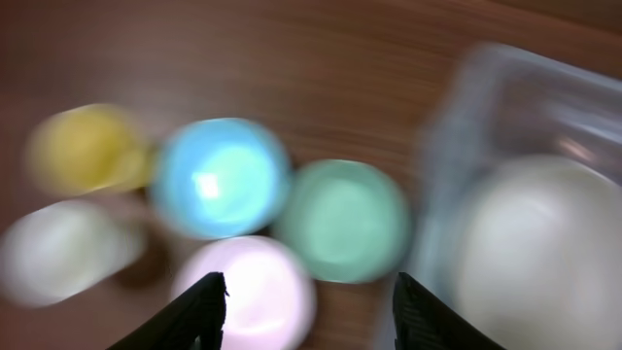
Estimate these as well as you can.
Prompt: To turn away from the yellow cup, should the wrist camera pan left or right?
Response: right

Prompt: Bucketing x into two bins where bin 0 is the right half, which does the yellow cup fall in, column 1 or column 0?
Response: column 1

